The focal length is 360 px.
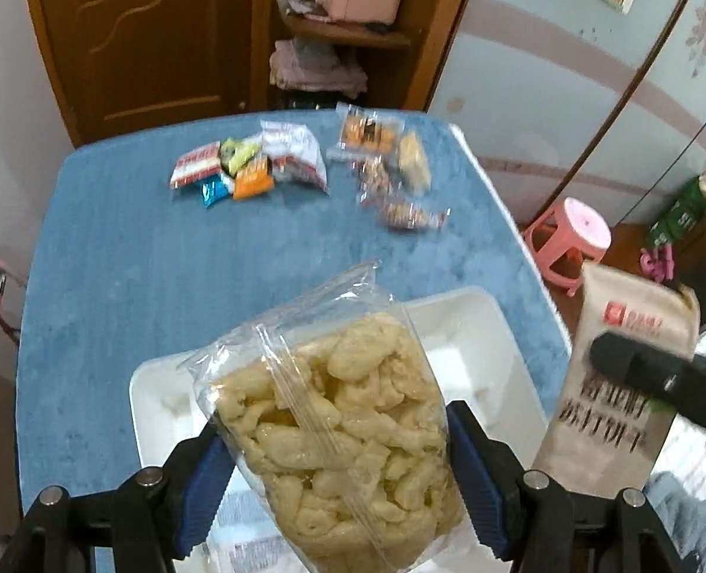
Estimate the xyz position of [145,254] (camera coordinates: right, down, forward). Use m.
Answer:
(-0.239, -0.041, 0.368)

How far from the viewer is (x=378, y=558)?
0.277ft

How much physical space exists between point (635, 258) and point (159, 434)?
7.594 ft

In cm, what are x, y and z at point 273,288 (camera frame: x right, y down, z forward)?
(-8.4, 0.2, 37.5)

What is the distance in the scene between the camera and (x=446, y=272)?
1.398 ft

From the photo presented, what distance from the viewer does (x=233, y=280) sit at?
1.223 ft

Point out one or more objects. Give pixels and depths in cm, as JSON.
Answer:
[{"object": "white bin", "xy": [481, 328], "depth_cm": 33.0}, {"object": "blue-covered desk", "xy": [152, 280], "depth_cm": 35.5}, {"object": "small wrappers", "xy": [246, 168], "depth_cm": 42.7}]

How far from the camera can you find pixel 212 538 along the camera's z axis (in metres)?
0.22

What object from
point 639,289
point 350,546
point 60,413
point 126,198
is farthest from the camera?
point 126,198

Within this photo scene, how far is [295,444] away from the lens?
0.271 ft

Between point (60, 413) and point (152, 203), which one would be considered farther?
point (152, 203)

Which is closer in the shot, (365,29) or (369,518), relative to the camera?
(369,518)

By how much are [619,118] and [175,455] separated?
151.3cm

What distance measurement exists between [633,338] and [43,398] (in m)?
0.47

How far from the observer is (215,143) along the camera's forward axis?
1.465ft

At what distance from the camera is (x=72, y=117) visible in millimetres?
1072

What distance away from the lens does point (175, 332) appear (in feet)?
1.09

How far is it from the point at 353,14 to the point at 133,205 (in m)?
0.73
